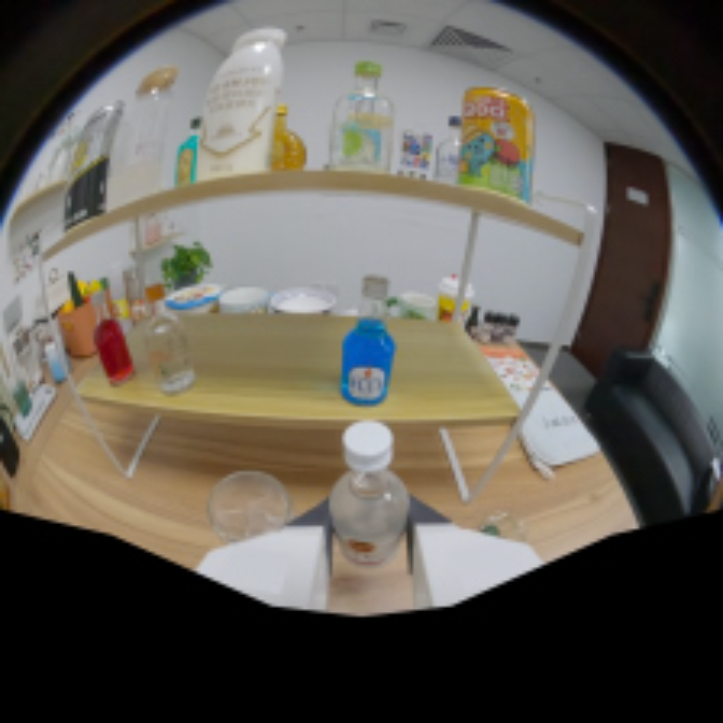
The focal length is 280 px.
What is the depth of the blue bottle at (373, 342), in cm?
20.5
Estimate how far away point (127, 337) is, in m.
0.293
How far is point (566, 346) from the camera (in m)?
2.436
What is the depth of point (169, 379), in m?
0.201
